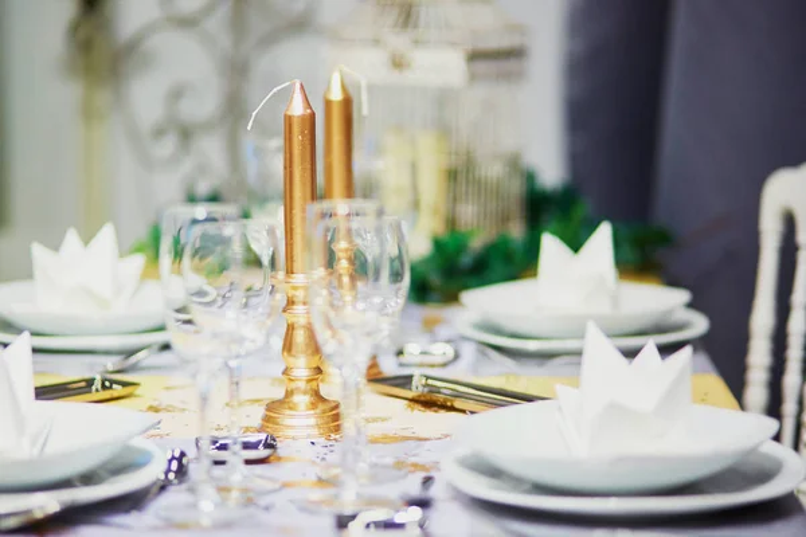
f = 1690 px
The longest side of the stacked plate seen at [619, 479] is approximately 25.1 cm.
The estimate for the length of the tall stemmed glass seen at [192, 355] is 22.9 cm.
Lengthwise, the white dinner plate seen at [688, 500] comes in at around 24.3 cm.
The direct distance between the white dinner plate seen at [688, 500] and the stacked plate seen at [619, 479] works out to 4.8 cm.
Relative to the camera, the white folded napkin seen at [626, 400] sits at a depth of 127.6 cm.
